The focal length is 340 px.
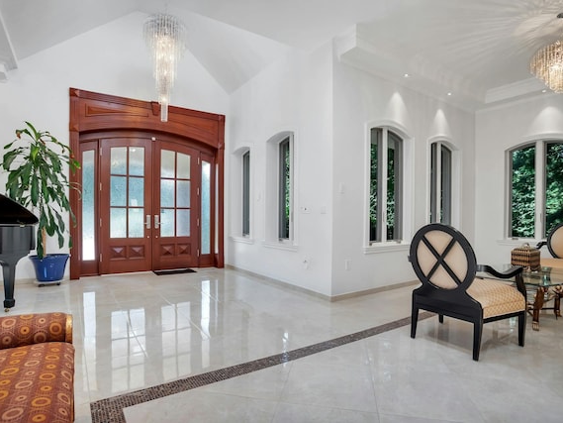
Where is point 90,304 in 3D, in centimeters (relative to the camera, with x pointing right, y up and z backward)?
(-223, -109, -388)

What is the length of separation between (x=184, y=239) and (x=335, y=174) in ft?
11.3

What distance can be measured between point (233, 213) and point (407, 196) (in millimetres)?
3173

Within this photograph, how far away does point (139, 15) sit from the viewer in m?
5.71

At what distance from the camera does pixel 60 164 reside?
449 cm

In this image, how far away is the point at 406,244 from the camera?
5.18m

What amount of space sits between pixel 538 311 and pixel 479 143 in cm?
408

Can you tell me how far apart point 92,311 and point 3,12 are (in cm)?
333

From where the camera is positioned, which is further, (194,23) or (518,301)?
(194,23)

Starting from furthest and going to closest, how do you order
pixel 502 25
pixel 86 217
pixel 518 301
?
pixel 86 217 > pixel 502 25 > pixel 518 301

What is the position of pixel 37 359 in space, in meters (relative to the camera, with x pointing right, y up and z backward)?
(-1.00, -0.61, -1.36)

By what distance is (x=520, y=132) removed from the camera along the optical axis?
5957mm

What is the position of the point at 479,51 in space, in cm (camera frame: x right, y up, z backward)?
(271, 220, -469)

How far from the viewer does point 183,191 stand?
6380mm

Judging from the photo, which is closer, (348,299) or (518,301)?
(518,301)

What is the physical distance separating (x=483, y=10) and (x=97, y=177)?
19.1 ft

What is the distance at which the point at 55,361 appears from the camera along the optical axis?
1364 millimetres

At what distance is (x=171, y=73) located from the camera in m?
4.68

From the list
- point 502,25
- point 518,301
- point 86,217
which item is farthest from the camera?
point 86,217

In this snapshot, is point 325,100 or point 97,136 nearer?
point 325,100

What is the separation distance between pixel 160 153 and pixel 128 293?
2.75 metres

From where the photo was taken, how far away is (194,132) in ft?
20.6

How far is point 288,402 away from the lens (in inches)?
76.7
